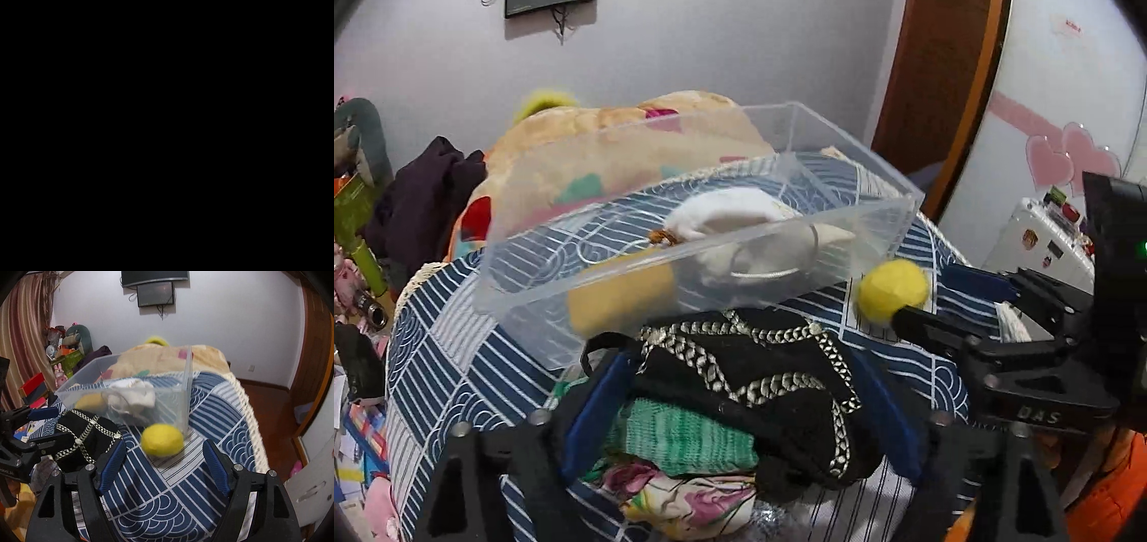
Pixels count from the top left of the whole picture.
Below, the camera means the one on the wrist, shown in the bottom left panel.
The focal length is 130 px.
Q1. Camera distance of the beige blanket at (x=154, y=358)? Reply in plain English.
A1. It's about 27.7cm away.

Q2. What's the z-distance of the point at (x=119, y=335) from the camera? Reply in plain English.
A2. The camera is 137.1cm from the point at (x=119, y=335).

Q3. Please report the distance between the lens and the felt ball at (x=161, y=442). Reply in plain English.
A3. Somewhere near 12.4cm.

